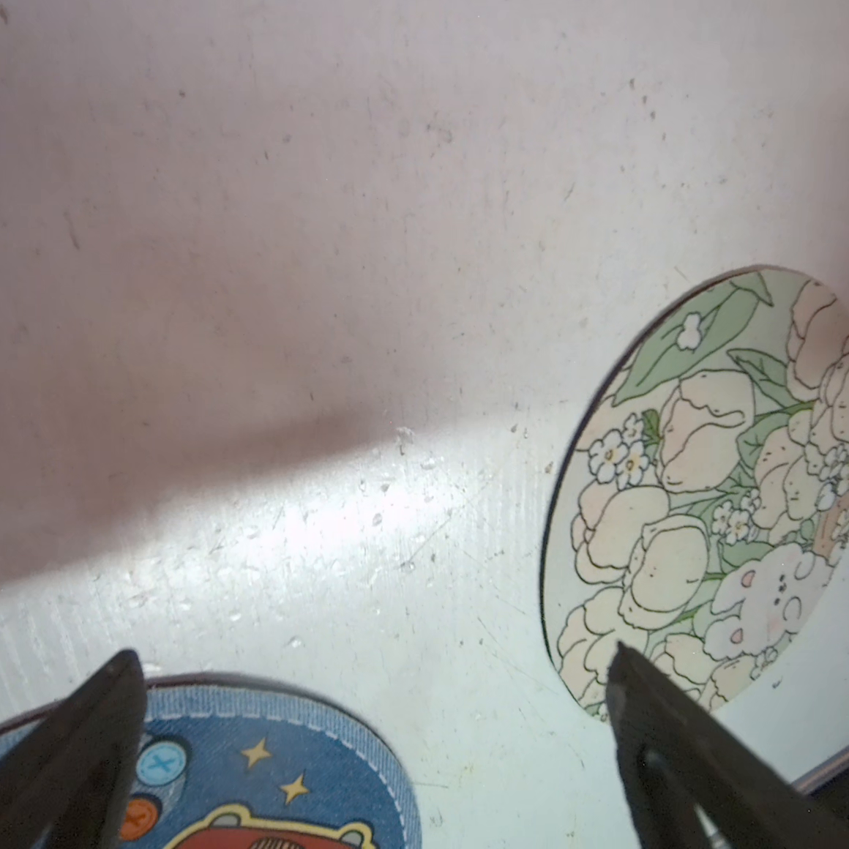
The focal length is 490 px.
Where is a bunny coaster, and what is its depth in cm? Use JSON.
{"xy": [713, 475], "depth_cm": 18.7}
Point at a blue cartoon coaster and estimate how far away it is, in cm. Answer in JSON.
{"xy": [259, 768], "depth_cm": 14.4}
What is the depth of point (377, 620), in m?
0.149
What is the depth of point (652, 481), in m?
0.176
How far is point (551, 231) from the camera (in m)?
0.140
